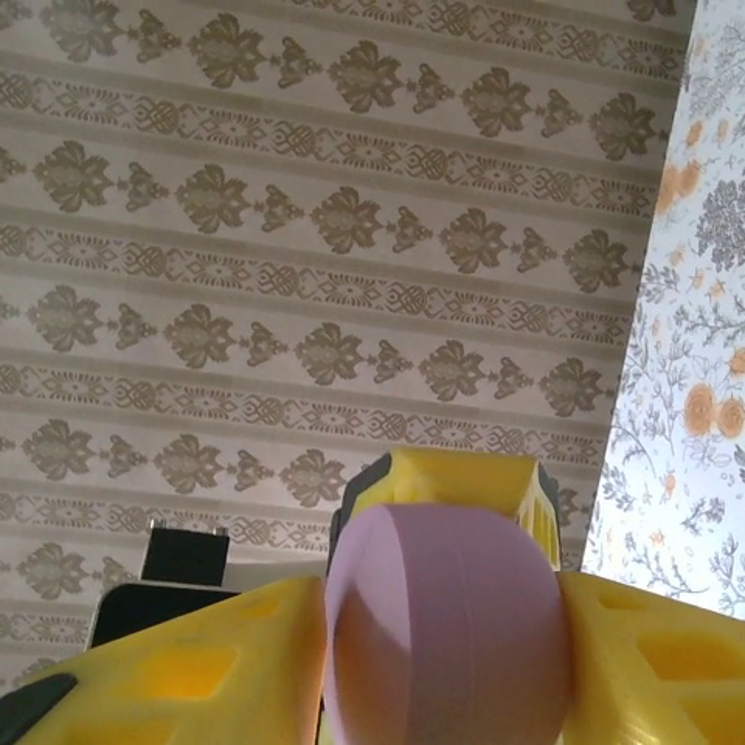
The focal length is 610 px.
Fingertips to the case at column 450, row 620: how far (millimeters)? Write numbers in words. nineteen millimetres
